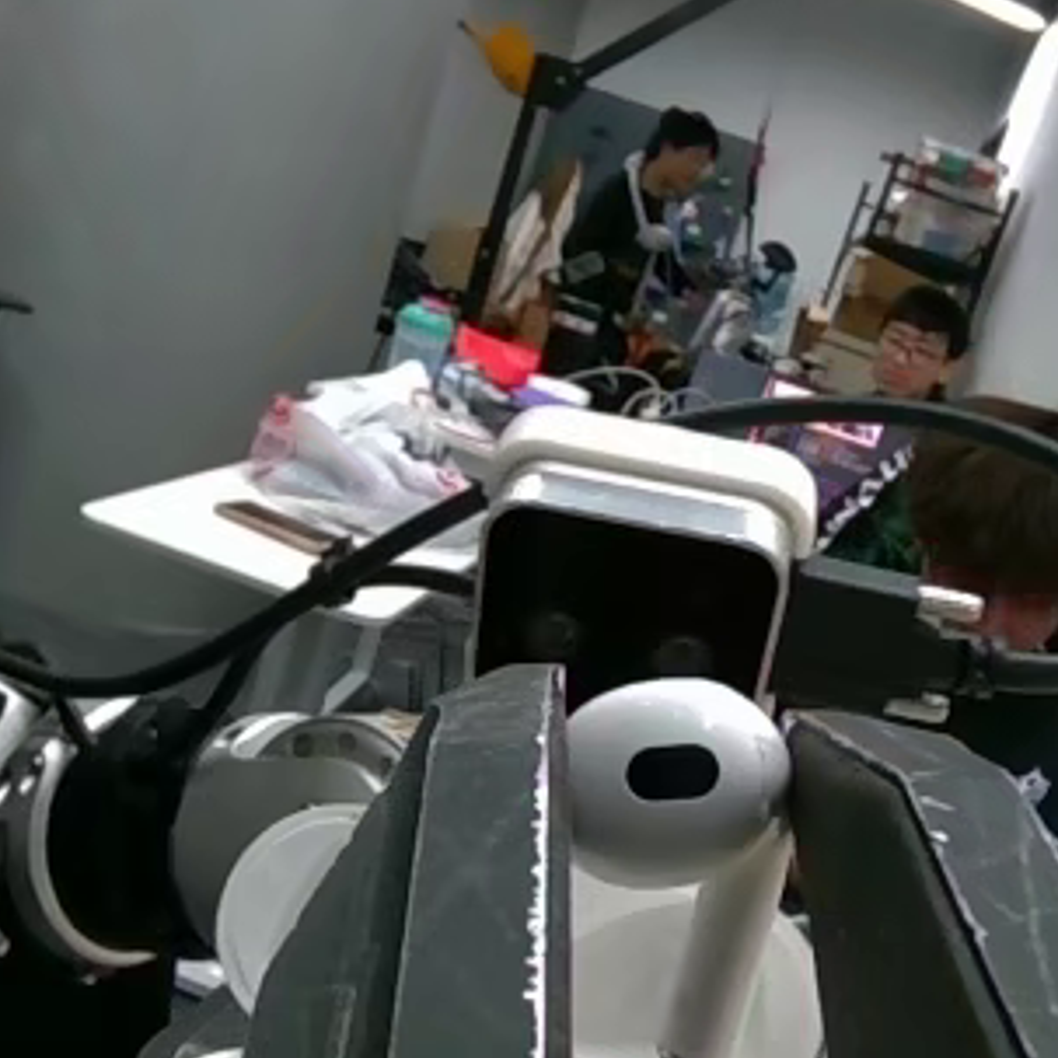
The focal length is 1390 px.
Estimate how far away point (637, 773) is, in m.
0.103
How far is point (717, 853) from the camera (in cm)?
10.4
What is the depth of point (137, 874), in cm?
33.5
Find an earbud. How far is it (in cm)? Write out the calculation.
Location: (679, 769)
Edges: (673, 679), (684, 881)
Span in pixels = √((684 - 673)² + (881 - 679)²) = 202 px
True span ≈ 1.5 cm
Distance from the camera = focal length · true span / span in pixels = 1390 · 1.5 / 202 = 10.3 cm
